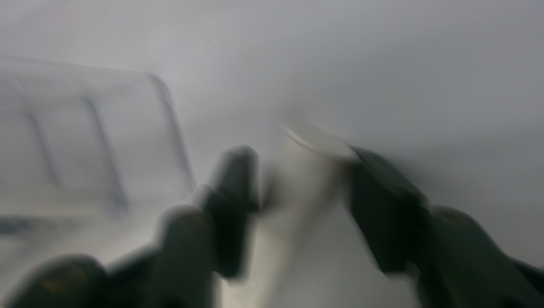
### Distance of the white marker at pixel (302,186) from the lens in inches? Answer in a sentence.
The z-distance from the camera to the white marker at pixel (302,186) is 3.6 inches.

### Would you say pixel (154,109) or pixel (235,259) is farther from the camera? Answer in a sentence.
Comparing pixel (235,259) and pixel (154,109), the more distant object is pixel (154,109).

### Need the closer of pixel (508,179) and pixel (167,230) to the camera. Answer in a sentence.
Checking pixel (508,179) against pixel (167,230), the one with less depth is pixel (167,230).

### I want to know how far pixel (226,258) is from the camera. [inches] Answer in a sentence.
The distance between the lens and pixel (226,258) is 2.8 inches.

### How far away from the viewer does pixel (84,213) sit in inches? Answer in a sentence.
The depth of pixel (84,213) is 5.5 inches.

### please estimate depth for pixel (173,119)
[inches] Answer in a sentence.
In this image, the depth of pixel (173,119) is roughly 5.0 inches.

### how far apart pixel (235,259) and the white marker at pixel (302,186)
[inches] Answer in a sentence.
The Euclidean distance from pixel (235,259) to the white marker at pixel (302,186) measures 1.3 inches.

